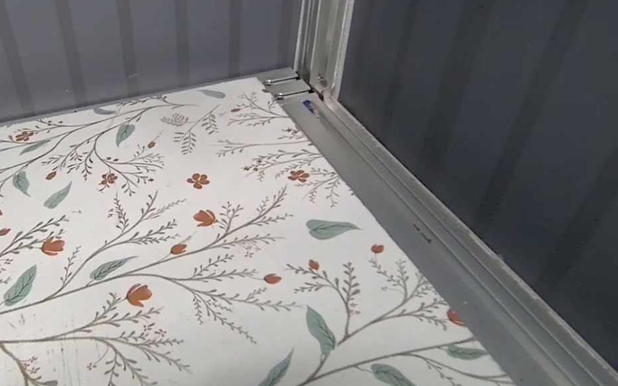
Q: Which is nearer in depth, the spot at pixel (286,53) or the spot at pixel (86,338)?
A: The spot at pixel (86,338).
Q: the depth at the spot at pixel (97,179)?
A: Roughly 0.321 m.
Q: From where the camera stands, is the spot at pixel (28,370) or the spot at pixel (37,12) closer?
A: The spot at pixel (28,370).
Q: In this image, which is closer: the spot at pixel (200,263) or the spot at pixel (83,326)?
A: The spot at pixel (83,326).
